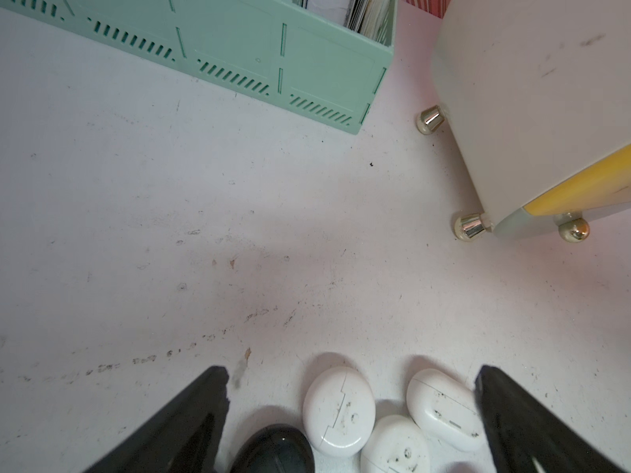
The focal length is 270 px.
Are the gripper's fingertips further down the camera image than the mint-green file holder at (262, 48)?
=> Yes.
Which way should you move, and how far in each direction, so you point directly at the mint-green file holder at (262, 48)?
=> Left: 7.1 centimeters, up: 11.5 centimeters.
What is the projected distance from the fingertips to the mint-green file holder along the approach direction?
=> Approximately 18.5 centimeters.
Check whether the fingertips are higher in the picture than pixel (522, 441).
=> Yes.
